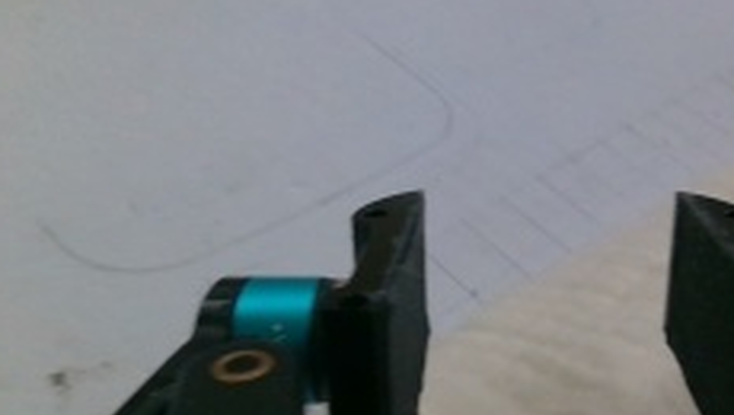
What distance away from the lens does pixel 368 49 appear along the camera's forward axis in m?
0.30

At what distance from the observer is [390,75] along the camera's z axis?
0.28m

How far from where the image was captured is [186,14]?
0.30 meters

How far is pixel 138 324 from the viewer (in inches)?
7.26

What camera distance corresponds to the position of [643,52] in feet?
1.09

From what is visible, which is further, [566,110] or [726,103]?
[726,103]

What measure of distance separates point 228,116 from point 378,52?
0.252 feet

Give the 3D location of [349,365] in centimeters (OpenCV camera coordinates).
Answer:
(-0.2, 1.7, 7.3)

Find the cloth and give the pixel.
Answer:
[604, 394]

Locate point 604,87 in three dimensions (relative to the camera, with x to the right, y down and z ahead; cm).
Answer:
(10.8, -5.5, 30.2)

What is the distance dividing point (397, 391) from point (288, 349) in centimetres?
1.4

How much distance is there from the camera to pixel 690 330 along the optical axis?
3.50 inches

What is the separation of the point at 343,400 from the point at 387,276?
0.56 inches

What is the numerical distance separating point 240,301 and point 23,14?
0.25 metres

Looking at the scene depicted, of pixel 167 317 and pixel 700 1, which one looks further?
pixel 700 1

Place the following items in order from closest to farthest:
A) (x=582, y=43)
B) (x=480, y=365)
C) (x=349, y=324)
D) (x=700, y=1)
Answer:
(x=349, y=324)
(x=480, y=365)
(x=582, y=43)
(x=700, y=1)

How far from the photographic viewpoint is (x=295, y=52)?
0.944 ft

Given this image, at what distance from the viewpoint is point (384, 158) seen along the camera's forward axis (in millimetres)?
245
